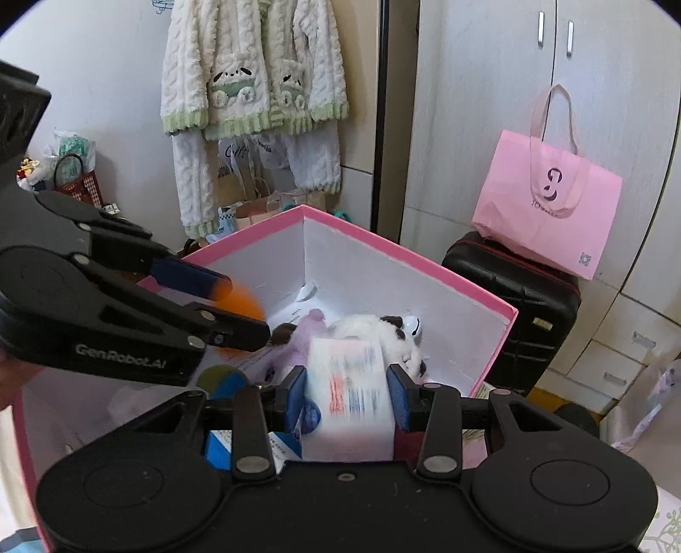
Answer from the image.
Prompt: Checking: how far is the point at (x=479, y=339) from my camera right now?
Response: approx. 0.21 m

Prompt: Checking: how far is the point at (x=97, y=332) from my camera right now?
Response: approx. 0.07 m

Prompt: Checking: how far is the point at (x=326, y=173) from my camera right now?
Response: approx. 1.07 m

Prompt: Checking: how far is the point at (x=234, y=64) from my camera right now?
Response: approx. 0.60 m

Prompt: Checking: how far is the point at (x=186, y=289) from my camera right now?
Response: approx. 0.18 m

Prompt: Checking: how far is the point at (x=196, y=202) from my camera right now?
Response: approx. 0.82 m

